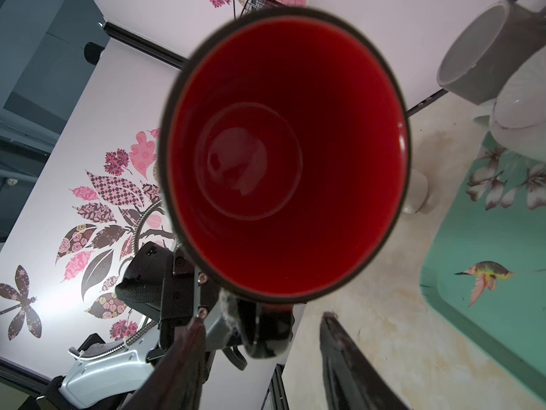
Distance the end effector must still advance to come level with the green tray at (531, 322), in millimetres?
Around 75mm to go.

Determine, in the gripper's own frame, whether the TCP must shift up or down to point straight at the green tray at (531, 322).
Move the gripper down.

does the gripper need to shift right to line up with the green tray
Yes.

